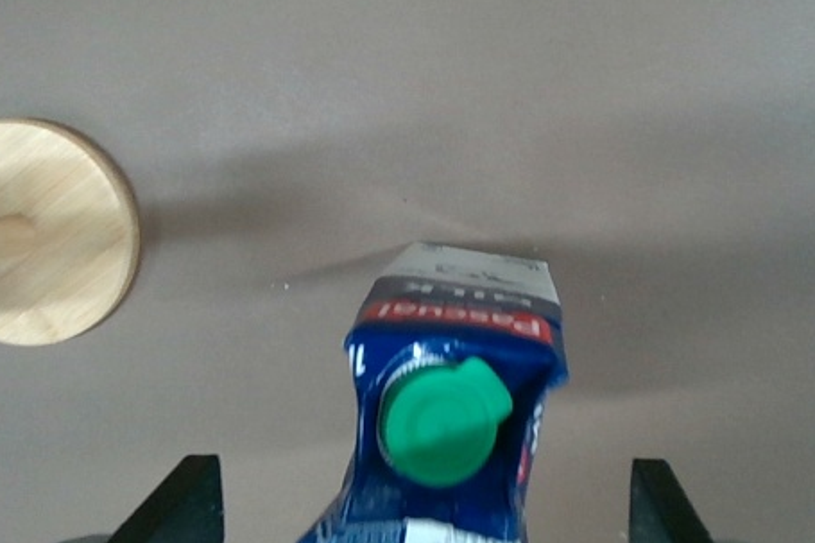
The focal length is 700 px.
Question: Locate the milk and estimate the distance from the camera (meters).
Answer: column 445, row 452, 0.18 meters

